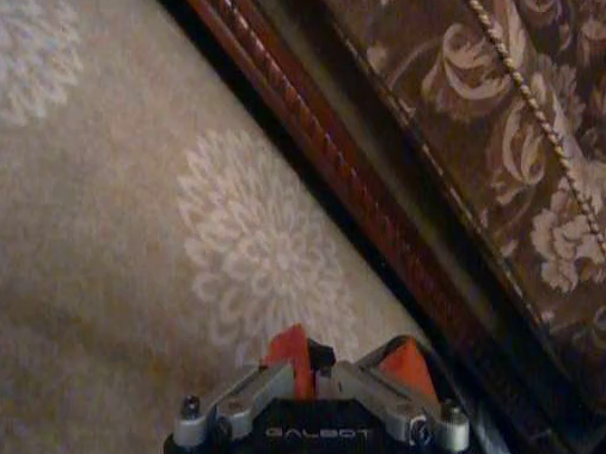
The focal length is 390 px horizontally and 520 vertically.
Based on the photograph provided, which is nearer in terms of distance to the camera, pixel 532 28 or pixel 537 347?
pixel 537 347

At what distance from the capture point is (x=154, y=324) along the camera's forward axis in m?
0.462

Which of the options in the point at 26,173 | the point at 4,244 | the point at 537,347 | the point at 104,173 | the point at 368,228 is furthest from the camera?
the point at 537,347

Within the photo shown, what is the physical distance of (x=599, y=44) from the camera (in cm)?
125.9

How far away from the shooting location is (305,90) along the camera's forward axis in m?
0.729

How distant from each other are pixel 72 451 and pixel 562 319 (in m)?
0.919

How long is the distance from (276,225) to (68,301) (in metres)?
0.403

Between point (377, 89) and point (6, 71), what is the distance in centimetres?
51.7

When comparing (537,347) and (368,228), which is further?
(537,347)

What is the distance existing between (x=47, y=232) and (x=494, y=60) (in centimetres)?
64.7

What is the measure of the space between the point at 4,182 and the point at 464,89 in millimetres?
634

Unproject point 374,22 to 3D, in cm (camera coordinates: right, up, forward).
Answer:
(10.7, 23.0, 58.5)

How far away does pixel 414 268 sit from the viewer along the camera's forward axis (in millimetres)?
908

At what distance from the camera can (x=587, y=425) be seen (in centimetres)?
116.9

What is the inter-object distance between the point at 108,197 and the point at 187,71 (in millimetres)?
292

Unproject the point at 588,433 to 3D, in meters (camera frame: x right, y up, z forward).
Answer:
(0.854, -0.463, 1.191)

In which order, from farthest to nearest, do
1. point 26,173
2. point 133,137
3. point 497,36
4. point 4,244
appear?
point 497,36
point 133,137
point 26,173
point 4,244

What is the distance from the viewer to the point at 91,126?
500mm

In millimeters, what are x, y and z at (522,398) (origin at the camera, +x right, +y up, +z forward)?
(618, -362, 1113)

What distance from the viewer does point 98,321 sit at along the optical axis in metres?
0.410

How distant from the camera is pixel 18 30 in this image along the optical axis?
46.9 centimetres

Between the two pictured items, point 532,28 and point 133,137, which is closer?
point 133,137

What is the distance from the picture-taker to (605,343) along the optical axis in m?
0.894
